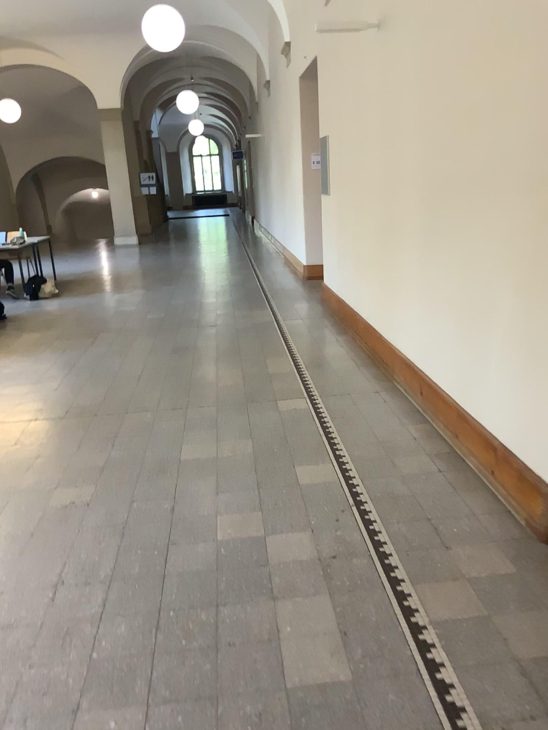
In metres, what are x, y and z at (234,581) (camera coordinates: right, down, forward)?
(-0.14, 0.83, 2.25)

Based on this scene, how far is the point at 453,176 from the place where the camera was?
308 centimetres

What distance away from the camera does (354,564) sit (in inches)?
90.8

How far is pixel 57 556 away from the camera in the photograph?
245cm

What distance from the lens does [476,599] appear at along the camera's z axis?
6.82ft

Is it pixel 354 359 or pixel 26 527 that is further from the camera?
pixel 354 359

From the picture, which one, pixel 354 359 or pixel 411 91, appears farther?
pixel 354 359

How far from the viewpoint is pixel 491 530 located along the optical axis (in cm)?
246

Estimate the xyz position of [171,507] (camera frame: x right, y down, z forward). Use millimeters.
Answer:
(-463, 687, 2773)

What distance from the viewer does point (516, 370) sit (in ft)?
8.48

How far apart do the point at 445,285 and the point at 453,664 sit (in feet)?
6.72

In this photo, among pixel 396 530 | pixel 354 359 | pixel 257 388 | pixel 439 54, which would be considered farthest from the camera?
pixel 354 359

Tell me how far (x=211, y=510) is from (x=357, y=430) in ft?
3.73

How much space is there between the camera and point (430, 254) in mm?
3514

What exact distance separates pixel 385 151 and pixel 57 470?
3.00 meters

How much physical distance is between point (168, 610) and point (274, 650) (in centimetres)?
42

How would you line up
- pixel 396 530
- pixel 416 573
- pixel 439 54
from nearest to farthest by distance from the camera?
1. pixel 416 573
2. pixel 396 530
3. pixel 439 54

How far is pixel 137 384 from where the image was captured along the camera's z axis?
4.49 m

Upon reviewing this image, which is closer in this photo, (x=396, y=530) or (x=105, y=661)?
(x=105, y=661)

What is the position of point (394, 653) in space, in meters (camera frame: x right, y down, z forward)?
(0.37, 0.91, 1.87)

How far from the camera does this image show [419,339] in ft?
12.7

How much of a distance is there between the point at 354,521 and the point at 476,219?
1.50 metres

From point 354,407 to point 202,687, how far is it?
2.30 m
